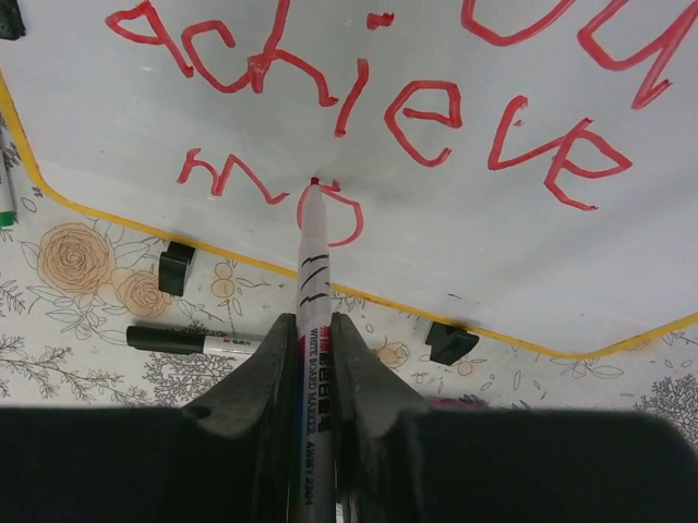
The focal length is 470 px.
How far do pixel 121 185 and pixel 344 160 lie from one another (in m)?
0.101

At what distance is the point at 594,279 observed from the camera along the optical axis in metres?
0.199

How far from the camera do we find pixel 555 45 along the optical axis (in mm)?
120

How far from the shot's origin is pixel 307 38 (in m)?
0.128

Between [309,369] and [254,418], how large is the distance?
4.9cm

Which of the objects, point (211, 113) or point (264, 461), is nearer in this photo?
point (264, 461)

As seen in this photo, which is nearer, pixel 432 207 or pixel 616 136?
pixel 616 136

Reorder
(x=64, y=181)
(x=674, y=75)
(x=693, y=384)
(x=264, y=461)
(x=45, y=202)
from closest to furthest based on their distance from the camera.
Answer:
(x=264, y=461) < (x=674, y=75) < (x=64, y=181) < (x=45, y=202) < (x=693, y=384)

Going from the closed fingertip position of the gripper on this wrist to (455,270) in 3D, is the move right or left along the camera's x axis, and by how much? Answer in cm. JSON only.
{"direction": "right", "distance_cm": 5.8}

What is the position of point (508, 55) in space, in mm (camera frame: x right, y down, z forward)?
(41, -53, 124)

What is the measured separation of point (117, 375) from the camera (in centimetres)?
26.0

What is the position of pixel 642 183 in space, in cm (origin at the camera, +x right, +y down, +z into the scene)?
(9.1, -2.4, 15.3)

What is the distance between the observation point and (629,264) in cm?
18.8

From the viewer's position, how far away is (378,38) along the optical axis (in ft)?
0.412

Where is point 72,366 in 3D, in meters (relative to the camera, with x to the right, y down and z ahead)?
(-0.157, 0.060, 0.255)

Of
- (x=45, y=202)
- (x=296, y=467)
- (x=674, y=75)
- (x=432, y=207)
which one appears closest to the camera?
(x=296, y=467)

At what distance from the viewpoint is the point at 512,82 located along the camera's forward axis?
13.1cm

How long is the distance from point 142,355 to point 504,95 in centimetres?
22.7

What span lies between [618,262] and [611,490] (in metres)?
0.180

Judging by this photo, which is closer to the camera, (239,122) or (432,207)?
(239,122)

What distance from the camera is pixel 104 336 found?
254mm

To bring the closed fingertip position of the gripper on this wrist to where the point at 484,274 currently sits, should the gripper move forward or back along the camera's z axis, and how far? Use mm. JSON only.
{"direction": "forward", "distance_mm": 61}

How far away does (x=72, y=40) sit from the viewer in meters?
0.139

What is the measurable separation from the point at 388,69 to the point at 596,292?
0.137 meters

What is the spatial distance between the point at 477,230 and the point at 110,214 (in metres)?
0.166

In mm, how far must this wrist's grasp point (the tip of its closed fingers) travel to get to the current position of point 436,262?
80

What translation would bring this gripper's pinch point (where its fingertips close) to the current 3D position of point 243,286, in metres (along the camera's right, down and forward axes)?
(-0.048, -0.006, 0.111)
